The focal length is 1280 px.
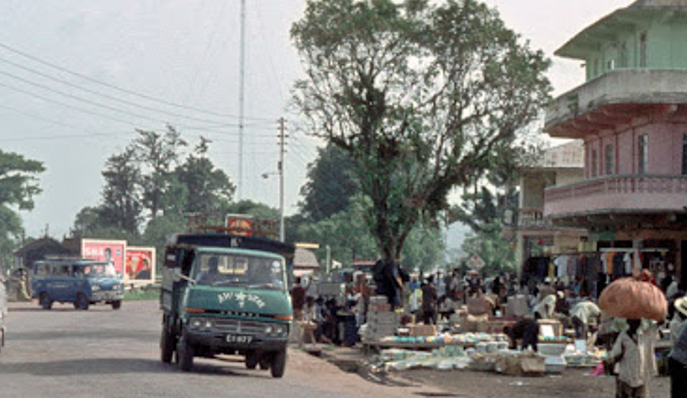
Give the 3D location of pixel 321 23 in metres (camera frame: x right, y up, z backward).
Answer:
(-0.64, 5.28, -38.77)

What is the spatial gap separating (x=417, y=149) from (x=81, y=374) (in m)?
19.0

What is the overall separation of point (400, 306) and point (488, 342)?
31.6 feet

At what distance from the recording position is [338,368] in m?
27.7

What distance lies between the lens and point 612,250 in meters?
38.4

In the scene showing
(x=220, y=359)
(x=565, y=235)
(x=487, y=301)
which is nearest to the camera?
(x=220, y=359)

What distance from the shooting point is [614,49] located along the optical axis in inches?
1785

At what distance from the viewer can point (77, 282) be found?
56785 millimetres

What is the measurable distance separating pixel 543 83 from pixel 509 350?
14.6 m

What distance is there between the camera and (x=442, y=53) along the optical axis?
39055 mm

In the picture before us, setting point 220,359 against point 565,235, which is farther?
point 565,235

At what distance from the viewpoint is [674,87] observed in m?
38.9

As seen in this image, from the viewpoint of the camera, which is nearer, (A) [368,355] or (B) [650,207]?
(A) [368,355]

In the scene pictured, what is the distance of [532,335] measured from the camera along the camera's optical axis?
2650cm

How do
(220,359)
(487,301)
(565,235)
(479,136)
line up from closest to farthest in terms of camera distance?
(220,359), (487,301), (479,136), (565,235)

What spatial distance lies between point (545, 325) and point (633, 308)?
13.1m

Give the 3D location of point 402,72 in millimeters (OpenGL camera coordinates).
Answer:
(1809, 3864, -39030)

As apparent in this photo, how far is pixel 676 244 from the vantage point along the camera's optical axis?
131ft

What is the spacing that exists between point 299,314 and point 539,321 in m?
12.2

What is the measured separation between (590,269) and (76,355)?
24426 mm

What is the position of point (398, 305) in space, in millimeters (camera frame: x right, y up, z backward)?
(1660, -3181, -38217)

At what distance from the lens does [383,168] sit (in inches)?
1533

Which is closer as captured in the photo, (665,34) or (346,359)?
(346,359)
